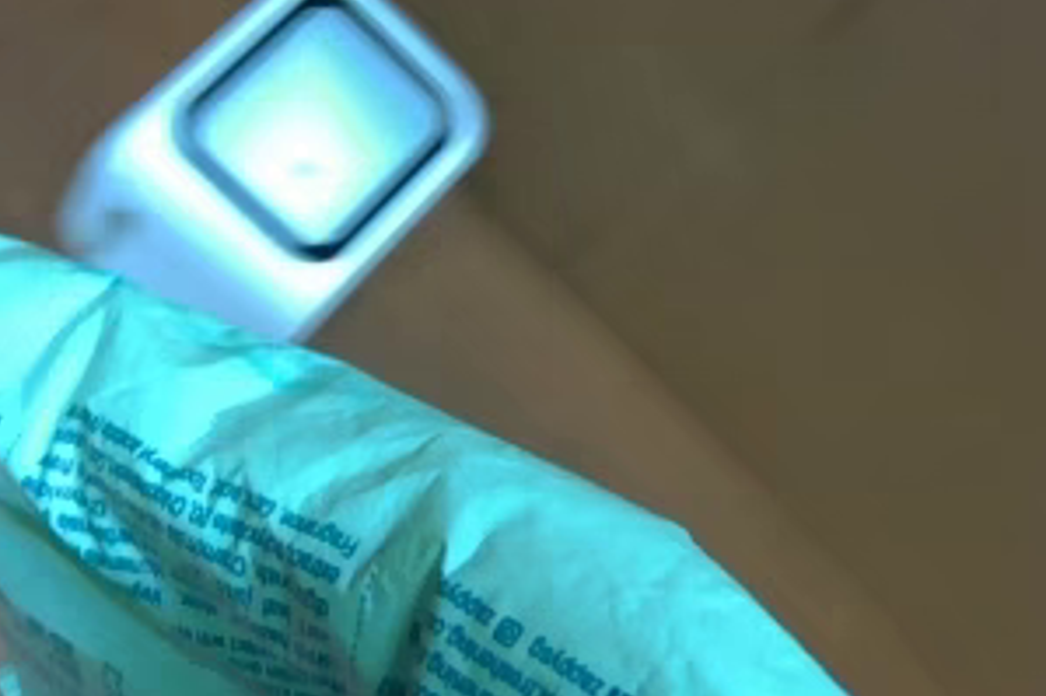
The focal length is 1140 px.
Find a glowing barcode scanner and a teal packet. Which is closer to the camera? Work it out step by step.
Glowing barcode scanner: pixel (260, 176), depth ~ 38.1 cm
Teal packet: pixel (348, 620), depth ~ 9.0 cm
Comparison: 9.0 < 38.1
Answer: teal packet
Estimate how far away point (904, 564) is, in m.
0.531
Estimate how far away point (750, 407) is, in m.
0.517
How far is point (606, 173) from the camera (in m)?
0.471
